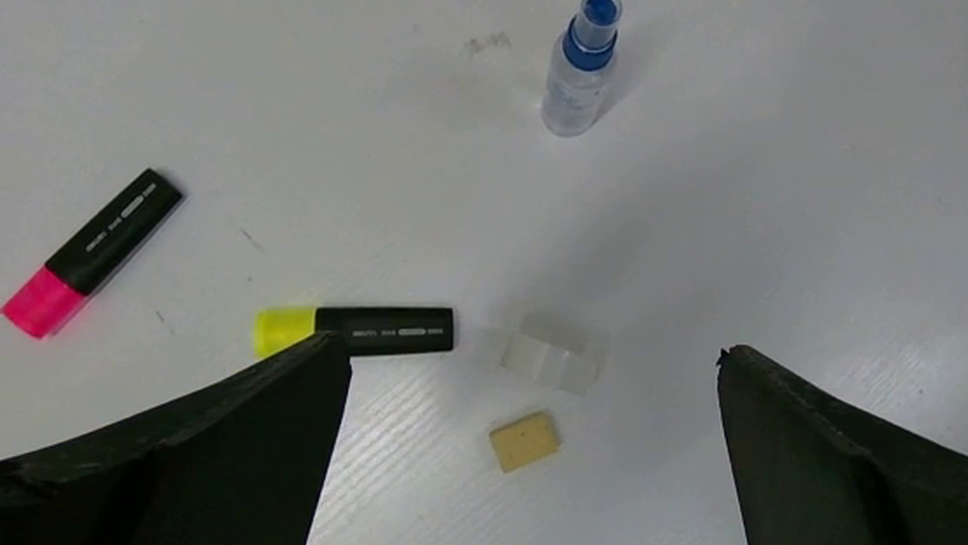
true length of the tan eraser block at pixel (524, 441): 3 cm.
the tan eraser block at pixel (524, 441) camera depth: 37 cm.
